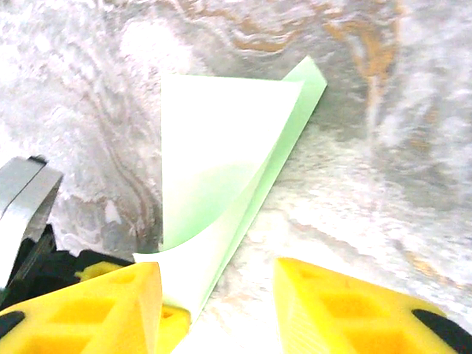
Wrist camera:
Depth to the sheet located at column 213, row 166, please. 165 mm.
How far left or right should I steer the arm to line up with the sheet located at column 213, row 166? Left: 1 mm.
